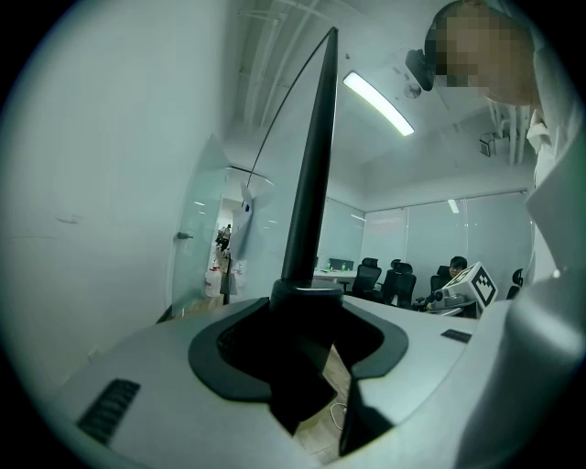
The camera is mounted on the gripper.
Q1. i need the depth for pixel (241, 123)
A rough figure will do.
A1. 2.2 m

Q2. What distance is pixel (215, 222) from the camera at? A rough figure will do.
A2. 2.1 m

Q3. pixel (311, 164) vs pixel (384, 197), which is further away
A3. pixel (384, 197)

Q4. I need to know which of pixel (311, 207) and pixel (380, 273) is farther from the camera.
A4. pixel (380, 273)

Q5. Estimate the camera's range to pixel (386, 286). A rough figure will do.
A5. 1.8 m

